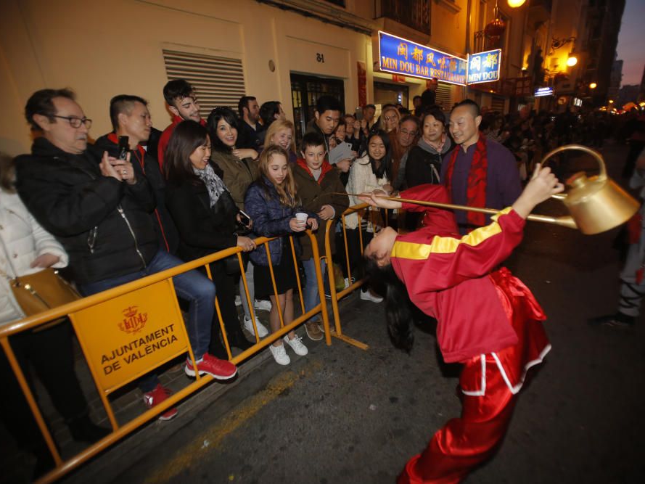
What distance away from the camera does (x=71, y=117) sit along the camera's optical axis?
223cm

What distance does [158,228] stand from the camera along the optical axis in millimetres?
2955

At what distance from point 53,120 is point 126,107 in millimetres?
789

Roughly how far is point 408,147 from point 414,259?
3561 mm

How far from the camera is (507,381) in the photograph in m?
1.57

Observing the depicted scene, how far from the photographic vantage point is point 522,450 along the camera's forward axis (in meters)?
2.12

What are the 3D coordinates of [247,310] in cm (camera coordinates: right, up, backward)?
(-82, -76, -355)

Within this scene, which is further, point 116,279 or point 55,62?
point 55,62

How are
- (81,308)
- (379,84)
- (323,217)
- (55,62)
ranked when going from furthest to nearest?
(379,84)
(55,62)
(323,217)
(81,308)

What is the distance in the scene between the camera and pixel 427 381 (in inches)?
111

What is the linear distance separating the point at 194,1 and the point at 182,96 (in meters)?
3.34

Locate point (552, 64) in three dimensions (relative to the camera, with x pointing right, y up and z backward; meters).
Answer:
(20.81, 16.01, -27.88)

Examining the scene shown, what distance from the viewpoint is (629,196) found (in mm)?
1174

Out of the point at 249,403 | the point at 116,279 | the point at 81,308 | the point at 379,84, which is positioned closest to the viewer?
the point at 81,308

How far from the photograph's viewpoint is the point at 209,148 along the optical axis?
2.80 metres

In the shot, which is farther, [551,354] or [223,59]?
[223,59]

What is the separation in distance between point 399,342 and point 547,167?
147cm

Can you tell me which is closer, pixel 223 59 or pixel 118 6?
pixel 118 6

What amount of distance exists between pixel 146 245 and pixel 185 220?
1.13ft

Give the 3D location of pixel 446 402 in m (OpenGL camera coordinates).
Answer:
(1.03, -1.33, -2.59)

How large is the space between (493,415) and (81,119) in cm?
316

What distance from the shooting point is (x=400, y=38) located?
401 inches

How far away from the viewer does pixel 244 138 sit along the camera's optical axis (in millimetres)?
4416
